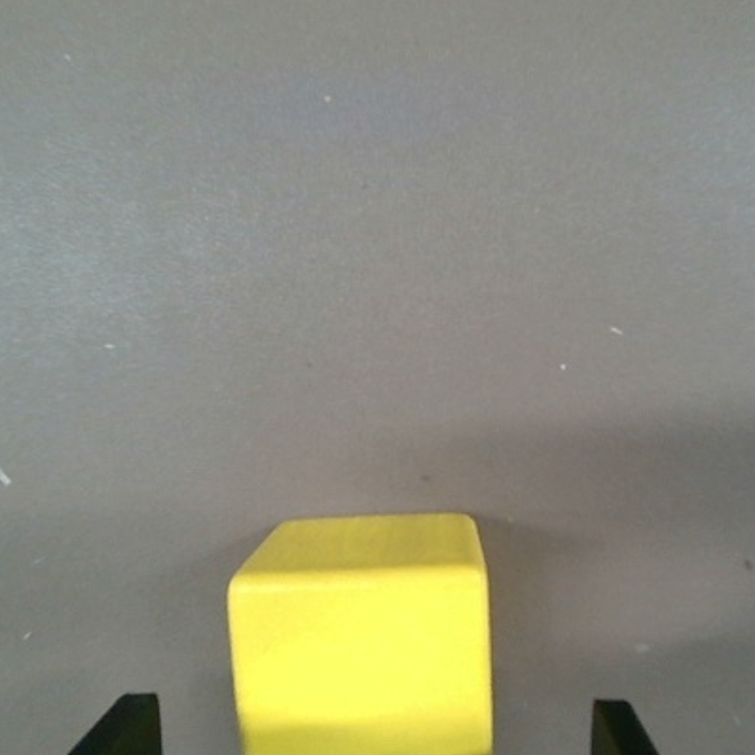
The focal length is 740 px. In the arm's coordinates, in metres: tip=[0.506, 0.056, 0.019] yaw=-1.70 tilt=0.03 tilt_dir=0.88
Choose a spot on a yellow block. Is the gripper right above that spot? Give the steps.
Yellow block: pixel (357, 613)
Where the gripper would land: (383, 717)
Offset right in the image ≈ -0.002 m
Offset up in the image ≈ 0.031 m
Image right, in the arm's axes = (cos(yaw), sin(yaw)) = (cos(-1.70), sin(-1.70)) = (-0.129, -0.992)
Image up, in the arm's axes = (-sin(yaw), cos(yaw)) = (0.992, -0.129)
Move = offset right × image right + offset up × image up = -0.002 × (-0.129, -0.992) + 0.031 × (0.992, -0.129) = (0.031, -0.002) m
Target = tip + move = (0.506, 0.056) + (0.031, -0.002) = (0.537, 0.054) m
Distance to move = √(0.031² + (-0.002)²) = 0.031 m
Lined up (within 0.02 m)? 0.031 ≥ 0.02, so no
